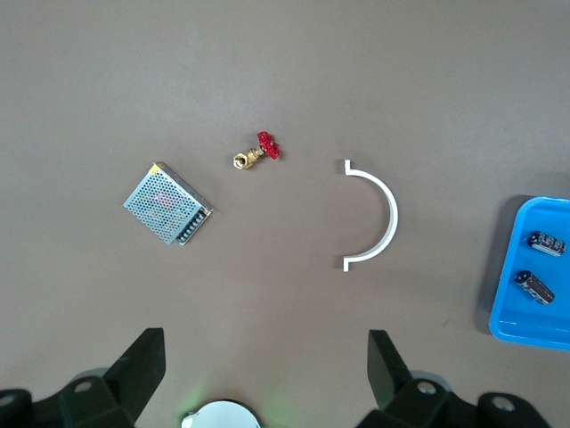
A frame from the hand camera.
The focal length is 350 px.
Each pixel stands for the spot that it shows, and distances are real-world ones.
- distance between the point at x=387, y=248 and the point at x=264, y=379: 14.4 in.
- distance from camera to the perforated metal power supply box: 24.2 in.
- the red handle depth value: 22.5 in.
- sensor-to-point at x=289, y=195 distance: 24.7 in.
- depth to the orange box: Not found.
